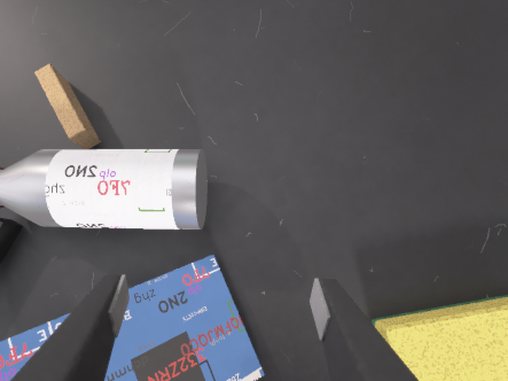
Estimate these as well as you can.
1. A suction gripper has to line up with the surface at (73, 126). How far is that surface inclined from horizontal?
2 degrees
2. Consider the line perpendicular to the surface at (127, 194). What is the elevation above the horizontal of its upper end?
71 degrees
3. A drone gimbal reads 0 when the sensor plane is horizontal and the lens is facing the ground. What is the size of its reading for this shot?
12 degrees
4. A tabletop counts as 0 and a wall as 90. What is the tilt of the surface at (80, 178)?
1 degree
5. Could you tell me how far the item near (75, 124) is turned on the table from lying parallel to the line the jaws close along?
58 degrees
